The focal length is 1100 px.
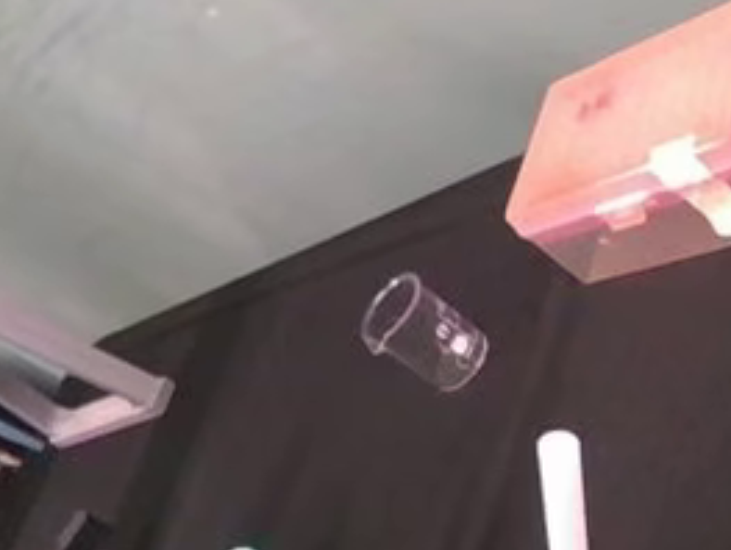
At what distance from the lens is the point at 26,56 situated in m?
1.158

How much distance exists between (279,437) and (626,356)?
252mm

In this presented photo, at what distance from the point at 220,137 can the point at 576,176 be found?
0.765 m

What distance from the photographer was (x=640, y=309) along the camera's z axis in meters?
0.458

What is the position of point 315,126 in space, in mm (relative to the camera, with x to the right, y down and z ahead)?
(-49, -149, 1109)

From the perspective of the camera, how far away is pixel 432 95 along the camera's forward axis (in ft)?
3.333

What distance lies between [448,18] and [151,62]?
331 millimetres

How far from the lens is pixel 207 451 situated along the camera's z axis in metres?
0.699

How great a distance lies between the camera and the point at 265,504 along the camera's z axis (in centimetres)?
60.6

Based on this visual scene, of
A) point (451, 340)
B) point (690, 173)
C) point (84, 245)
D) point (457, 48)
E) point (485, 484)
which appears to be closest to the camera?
point (690, 173)

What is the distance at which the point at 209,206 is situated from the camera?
51.08 inches

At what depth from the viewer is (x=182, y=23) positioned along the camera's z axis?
104.1 cm

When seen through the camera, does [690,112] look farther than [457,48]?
No

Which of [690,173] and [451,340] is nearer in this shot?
[690,173]

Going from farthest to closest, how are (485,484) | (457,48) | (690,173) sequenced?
(457,48)
(485,484)
(690,173)

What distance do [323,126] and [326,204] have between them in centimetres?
13.4

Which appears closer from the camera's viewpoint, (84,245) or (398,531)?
(398,531)

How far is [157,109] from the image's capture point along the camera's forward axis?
3.830ft

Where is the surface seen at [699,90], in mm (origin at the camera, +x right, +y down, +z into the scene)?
(130, -72, 421)

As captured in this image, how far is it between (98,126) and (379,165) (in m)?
0.326

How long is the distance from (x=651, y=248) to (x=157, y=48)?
73.7 cm

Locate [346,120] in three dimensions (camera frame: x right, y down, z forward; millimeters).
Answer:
(-18, -151, 1086)

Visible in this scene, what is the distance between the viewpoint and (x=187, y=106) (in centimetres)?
114.7
